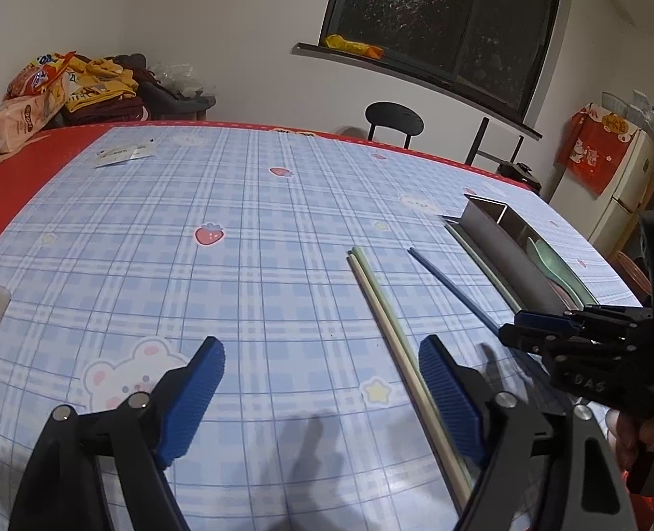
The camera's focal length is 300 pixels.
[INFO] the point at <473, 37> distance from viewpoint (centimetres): 111.4
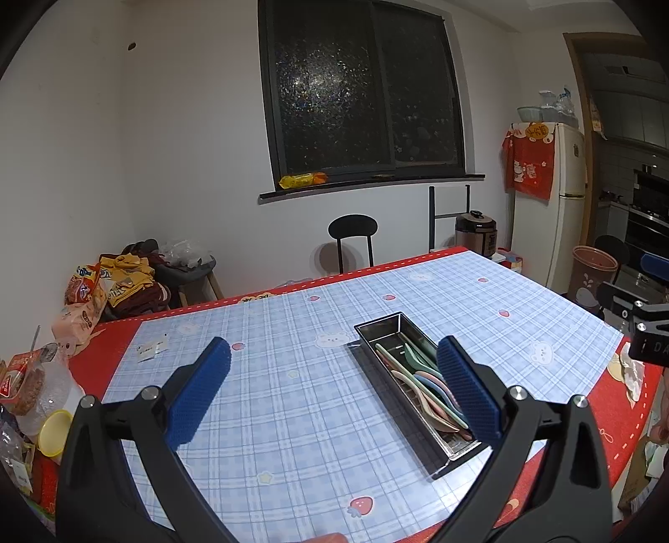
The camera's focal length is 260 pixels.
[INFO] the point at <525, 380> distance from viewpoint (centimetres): 29.4
